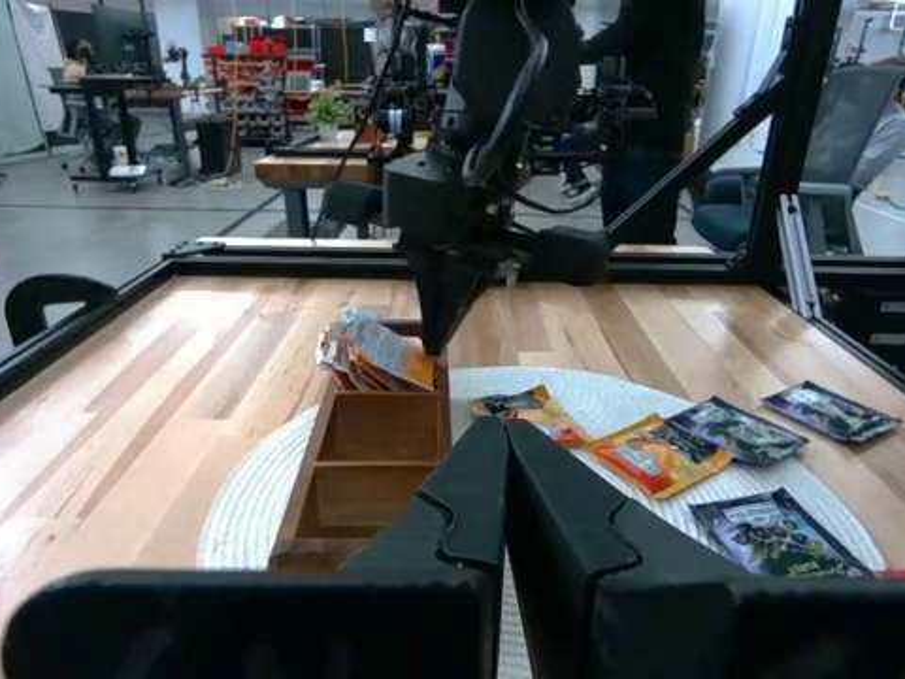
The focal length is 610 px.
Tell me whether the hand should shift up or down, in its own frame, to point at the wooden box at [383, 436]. down
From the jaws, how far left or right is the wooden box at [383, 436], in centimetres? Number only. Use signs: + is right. -5.7
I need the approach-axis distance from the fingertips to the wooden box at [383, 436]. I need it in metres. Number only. 0.242
